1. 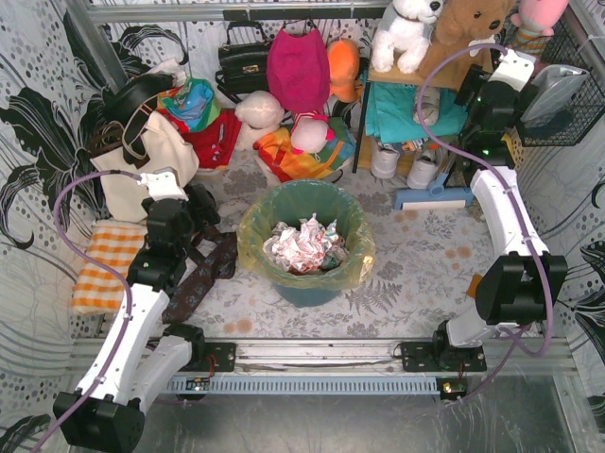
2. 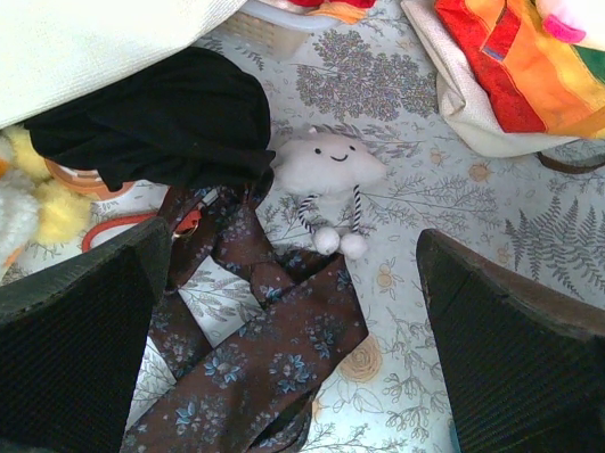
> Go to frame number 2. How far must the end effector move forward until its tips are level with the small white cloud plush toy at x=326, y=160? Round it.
15 centimetres.
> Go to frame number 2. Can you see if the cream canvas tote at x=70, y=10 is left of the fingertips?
Yes.
